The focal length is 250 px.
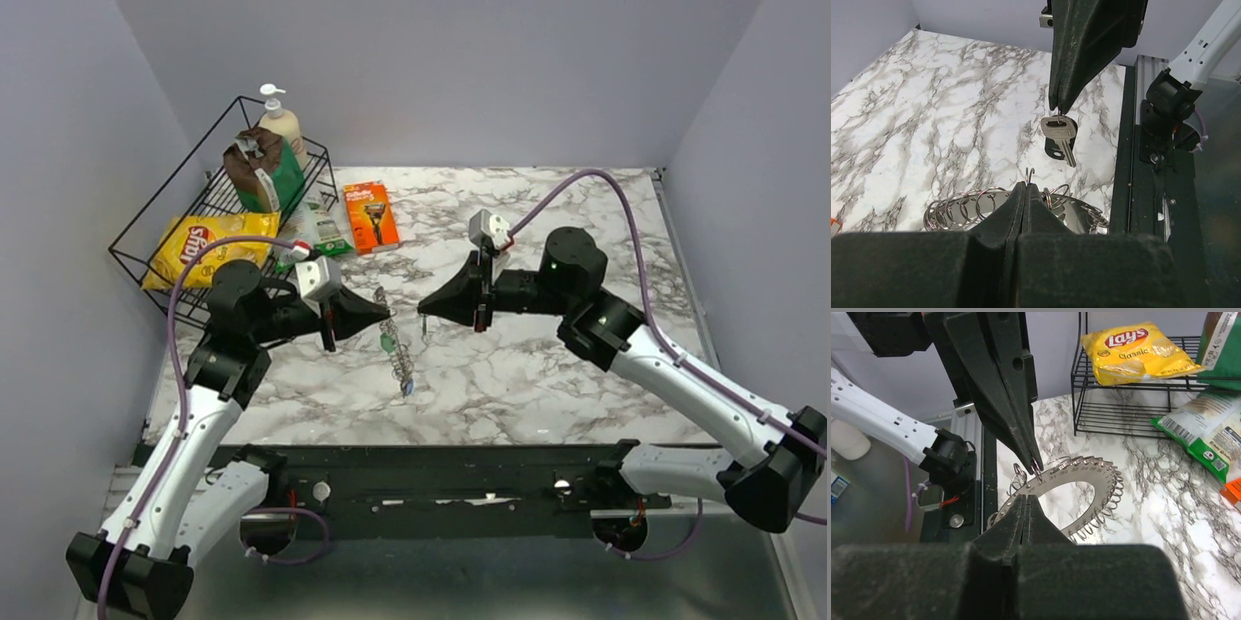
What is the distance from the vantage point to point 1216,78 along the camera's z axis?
71.5cm

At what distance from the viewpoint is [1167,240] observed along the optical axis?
0.43 m

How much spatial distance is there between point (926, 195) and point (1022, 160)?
19.7 cm

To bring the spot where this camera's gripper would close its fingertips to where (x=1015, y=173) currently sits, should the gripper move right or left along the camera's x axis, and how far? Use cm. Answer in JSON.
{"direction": "left", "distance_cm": 3.8}

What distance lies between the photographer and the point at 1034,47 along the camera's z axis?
821 millimetres

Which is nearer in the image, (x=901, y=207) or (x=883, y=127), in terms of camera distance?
(x=901, y=207)

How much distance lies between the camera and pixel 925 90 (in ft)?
2.13

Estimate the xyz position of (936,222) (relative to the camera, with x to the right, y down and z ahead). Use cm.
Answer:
(-17.9, 11.5, 44.1)

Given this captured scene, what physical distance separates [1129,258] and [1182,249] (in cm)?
48.0

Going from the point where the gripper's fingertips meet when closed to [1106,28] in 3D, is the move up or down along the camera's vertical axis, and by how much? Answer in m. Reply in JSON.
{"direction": "up", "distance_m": 0.102}

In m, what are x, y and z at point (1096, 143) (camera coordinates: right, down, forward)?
(0.131, -0.030, 0.560)

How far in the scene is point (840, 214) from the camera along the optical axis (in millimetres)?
443

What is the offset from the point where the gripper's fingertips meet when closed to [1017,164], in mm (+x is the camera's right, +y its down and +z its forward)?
(-35, -3, 369)

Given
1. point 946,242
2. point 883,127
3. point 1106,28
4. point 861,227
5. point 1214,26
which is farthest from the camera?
point 883,127

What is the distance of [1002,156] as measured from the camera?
1.742 ft

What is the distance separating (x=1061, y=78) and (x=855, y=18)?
75.9cm

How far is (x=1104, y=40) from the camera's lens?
0.17 meters

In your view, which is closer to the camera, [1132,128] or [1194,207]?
[1194,207]

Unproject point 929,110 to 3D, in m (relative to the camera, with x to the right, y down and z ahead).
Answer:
(-0.262, -0.112, 0.604)

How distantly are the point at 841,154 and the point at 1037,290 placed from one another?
640 millimetres

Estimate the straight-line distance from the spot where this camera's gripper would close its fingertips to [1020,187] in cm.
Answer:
1.4

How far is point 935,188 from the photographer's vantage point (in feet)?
1.58

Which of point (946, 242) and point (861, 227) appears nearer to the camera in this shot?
point (946, 242)

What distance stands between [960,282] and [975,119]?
58.4 cm

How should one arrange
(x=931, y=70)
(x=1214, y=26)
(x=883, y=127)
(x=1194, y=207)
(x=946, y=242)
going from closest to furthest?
(x=946, y=242)
(x=1214, y=26)
(x=1194, y=207)
(x=883, y=127)
(x=931, y=70)

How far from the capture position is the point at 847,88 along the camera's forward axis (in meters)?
0.65

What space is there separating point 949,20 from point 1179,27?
2.313 ft
